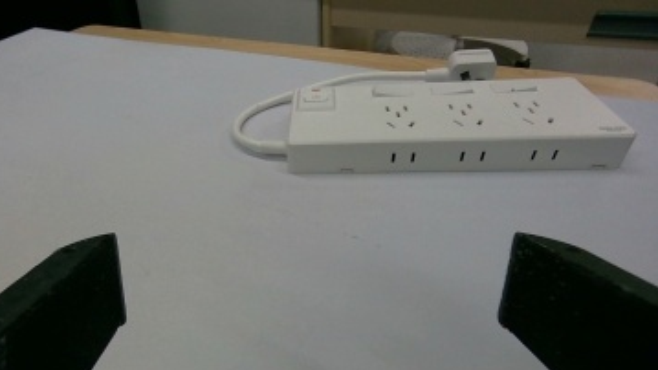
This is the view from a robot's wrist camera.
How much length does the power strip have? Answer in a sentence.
I'd guess 8.4 inches.
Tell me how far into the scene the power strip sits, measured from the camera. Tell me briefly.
Roughly 10.2 inches from the viewpoint.
